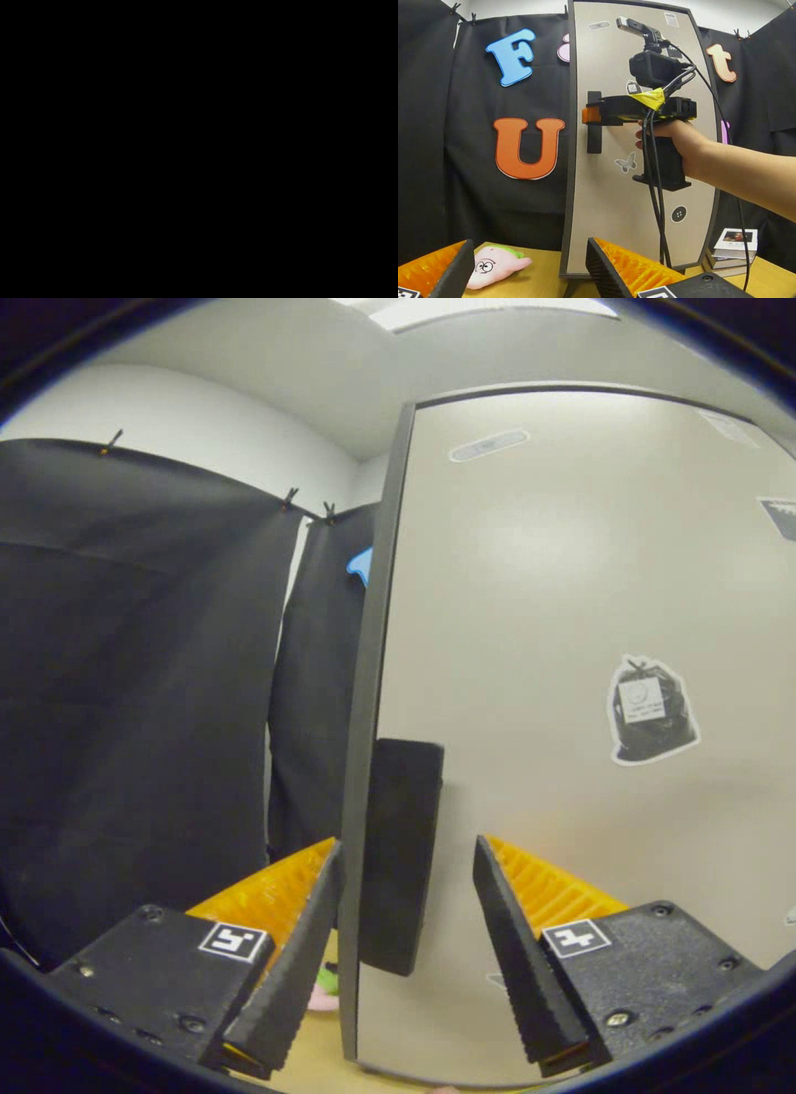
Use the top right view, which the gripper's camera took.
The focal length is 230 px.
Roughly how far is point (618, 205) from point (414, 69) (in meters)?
0.95

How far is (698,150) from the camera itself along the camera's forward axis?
0.919 ft

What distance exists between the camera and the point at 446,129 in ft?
2.79

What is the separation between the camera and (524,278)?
57.2 centimetres

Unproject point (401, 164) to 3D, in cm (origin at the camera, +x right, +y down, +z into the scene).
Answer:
(-73.3, 7.9, 63.3)

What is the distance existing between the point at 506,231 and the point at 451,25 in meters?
1.19

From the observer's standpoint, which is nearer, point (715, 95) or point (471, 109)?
point (715, 95)

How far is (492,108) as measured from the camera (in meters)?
0.92

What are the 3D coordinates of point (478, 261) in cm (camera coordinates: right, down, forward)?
(-30.5, 36.5, 49.8)

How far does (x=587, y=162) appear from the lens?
18.84 inches

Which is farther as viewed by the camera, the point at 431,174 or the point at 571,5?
the point at 431,174

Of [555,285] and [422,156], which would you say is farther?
[422,156]

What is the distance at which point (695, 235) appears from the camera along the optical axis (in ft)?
1.63

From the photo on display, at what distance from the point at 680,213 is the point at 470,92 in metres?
0.98

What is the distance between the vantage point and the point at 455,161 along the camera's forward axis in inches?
33.33

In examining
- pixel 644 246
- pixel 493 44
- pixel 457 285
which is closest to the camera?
pixel 457 285

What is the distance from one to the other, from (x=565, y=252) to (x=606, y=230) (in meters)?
0.11

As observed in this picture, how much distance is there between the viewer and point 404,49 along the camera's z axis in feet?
1.92

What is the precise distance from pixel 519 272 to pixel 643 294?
70.2 cm

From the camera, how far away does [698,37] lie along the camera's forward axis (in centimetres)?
53.6

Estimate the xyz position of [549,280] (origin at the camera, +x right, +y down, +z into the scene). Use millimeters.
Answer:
(-117, 462, 589)

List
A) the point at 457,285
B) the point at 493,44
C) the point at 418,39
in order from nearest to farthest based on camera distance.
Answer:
1. the point at 457,285
2. the point at 418,39
3. the point at 493,44

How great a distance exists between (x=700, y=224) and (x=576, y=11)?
0.69m
